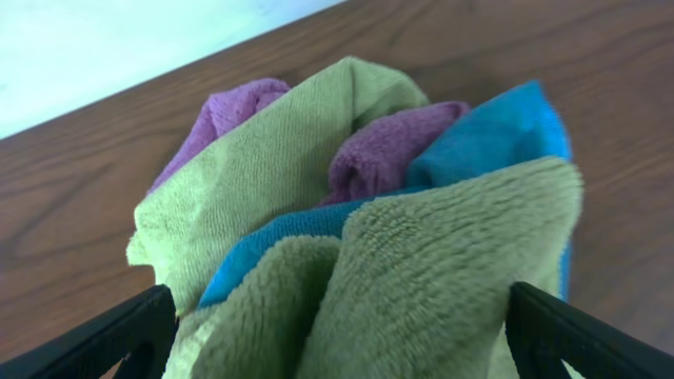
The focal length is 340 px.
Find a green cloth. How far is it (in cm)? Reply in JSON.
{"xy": [254, 179], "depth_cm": 17.3}
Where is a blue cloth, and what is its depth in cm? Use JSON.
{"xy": [509, 133], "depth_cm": 14.7}
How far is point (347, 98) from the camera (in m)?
0.17
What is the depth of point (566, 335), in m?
0.07
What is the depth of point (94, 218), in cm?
25.2
